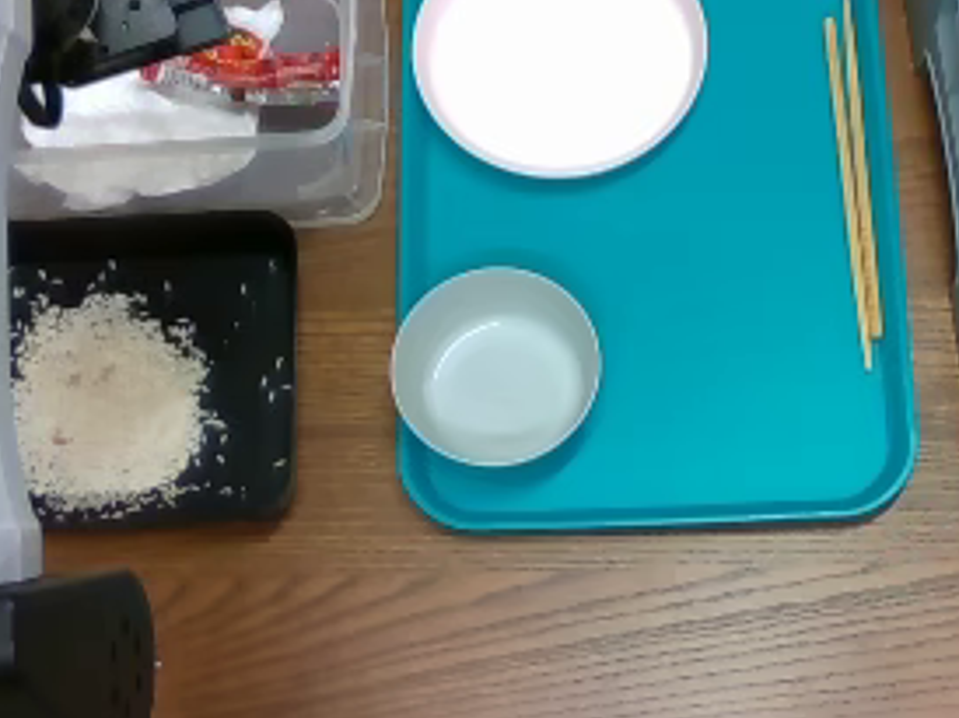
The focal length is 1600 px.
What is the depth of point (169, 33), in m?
0.633
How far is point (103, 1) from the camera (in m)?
0.628
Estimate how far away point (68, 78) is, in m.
0.628
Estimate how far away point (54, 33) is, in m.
0.581
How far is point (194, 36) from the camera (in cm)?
65.5
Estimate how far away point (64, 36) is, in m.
0.593
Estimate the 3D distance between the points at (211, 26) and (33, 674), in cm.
31.6
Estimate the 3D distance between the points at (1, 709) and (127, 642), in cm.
6.8
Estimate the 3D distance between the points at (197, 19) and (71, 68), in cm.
5.8
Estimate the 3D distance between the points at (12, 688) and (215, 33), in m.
0.318
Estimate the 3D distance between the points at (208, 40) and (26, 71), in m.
0.074
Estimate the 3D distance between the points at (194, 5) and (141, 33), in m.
0.033
